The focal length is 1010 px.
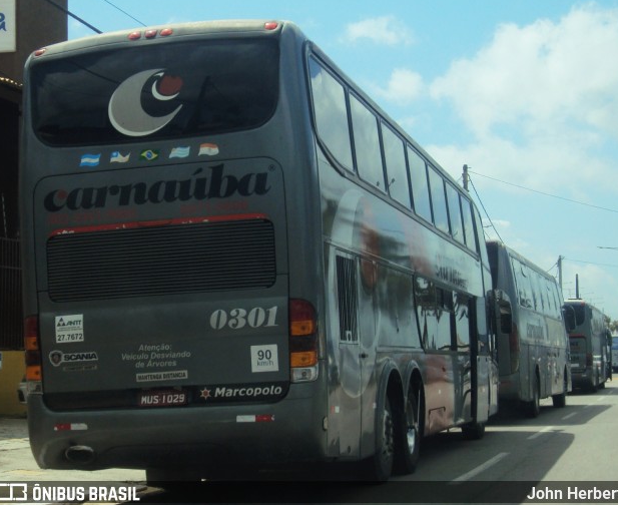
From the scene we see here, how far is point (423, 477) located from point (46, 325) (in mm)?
4919

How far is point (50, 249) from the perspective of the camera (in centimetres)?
905

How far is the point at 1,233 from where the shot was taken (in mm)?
22434

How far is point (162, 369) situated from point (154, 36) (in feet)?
9.75

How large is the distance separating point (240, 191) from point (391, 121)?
4.21 metres

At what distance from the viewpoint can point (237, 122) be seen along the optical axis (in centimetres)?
875

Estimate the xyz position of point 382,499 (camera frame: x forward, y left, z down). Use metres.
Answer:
(9.80, -0.71, 2.40)

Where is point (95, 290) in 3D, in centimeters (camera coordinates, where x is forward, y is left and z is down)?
(889, 188, 33)

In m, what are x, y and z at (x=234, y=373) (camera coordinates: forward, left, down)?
(8.54, 0.63, 1.02)

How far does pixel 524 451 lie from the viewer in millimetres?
14615

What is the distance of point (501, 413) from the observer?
81.2 ft

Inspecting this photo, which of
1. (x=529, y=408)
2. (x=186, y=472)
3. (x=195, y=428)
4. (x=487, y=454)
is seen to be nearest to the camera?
(x=195, y=428)

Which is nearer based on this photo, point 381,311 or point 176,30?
point 176,30

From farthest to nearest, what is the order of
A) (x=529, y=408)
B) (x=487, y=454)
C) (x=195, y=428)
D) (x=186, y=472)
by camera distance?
(x=529, y=408)
(x=487, y=454)
(x=186, y=472)
(x=195, y=428)

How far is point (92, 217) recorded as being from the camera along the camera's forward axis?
29.2 feet

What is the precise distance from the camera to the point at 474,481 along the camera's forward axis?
1111 cm

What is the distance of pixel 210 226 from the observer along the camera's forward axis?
8.65 m

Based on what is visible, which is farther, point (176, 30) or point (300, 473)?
point (300, 473)

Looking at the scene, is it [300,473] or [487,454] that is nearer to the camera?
[300,473]

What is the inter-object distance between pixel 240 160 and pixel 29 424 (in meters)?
3.02

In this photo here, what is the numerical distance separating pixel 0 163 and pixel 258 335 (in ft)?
53.5

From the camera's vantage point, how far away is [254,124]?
8686 mm

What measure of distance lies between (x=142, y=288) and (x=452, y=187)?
853 cm
